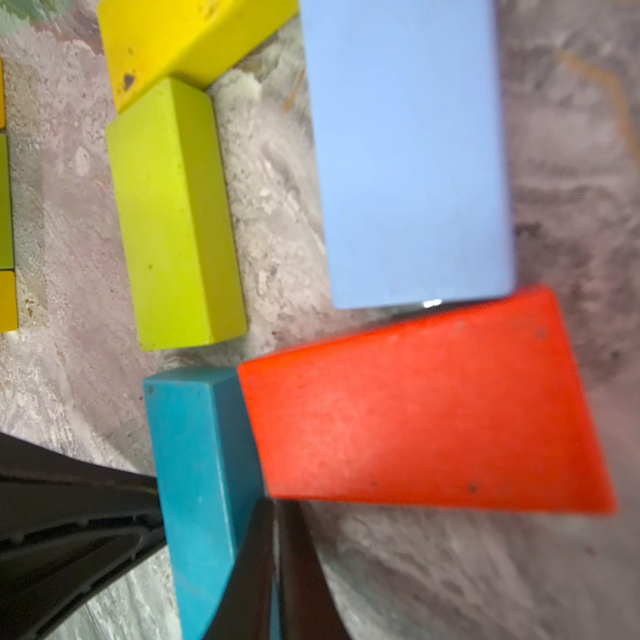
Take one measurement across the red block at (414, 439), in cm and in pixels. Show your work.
Physical span: about 5.9 cm
Edges: (265, 478), (584, 396)
Span in the image = sqrt((584 - 265)^2 + (478 - 396)^2) = 329 px
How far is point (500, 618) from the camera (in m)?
0.070
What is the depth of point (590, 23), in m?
0.053
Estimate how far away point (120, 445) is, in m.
0.146
